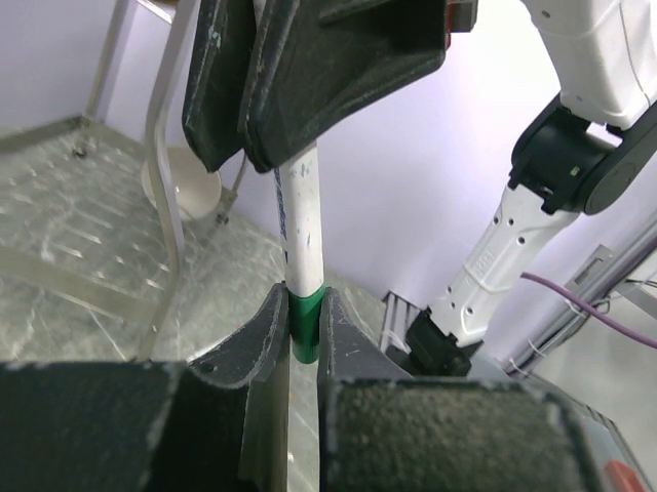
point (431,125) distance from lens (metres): 0.710
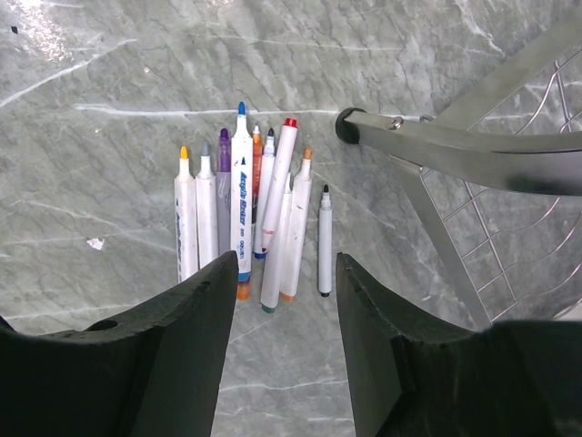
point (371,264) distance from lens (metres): 0.286
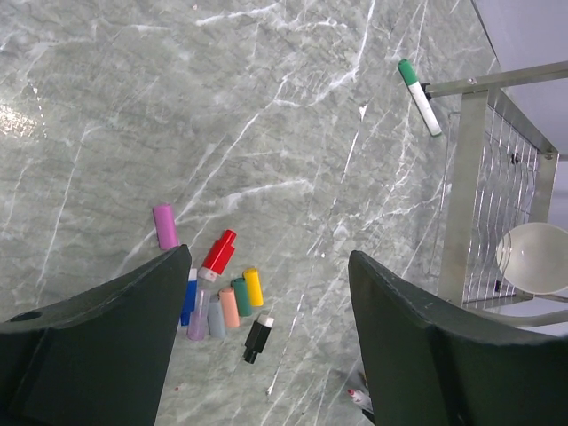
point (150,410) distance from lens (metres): 0.109
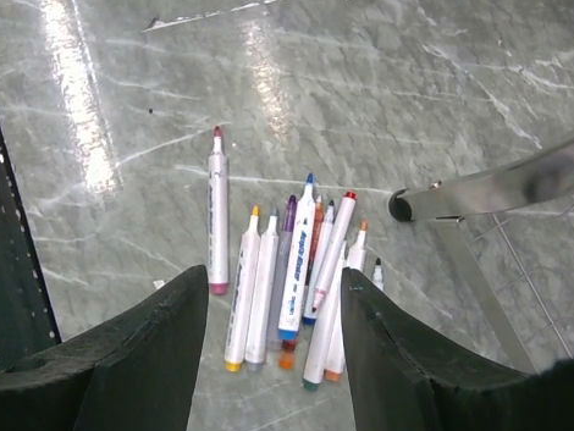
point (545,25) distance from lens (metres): 0.365
